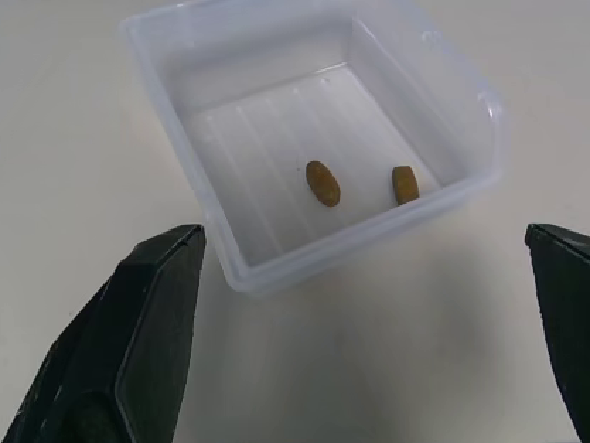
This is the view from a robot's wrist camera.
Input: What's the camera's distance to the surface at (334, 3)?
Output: The camera sees the surface at (334, 3) at a depth of 241 millimeters.
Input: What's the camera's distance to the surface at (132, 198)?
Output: The camera sees the surface at (132, 198) at a depth of 218 millimeters.
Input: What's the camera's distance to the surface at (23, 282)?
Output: The camera sees the surface at (23, 282) at a depth of 196 millimeters.
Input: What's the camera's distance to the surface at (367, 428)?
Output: The camera sees the surface at (367, 428) at a depth of 165 millimeters.
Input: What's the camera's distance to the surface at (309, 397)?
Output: The camera sees the surface at (309, 397) at a depth of 171 millimeters.
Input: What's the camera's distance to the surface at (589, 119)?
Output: The camera sees the surface at (589, 119) at a depth of 237 millimeters.
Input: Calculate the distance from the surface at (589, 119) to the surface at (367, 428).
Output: The straight-line distance between the surface at (589, 119) and the surface at (367, 428) is 167 millimeters.
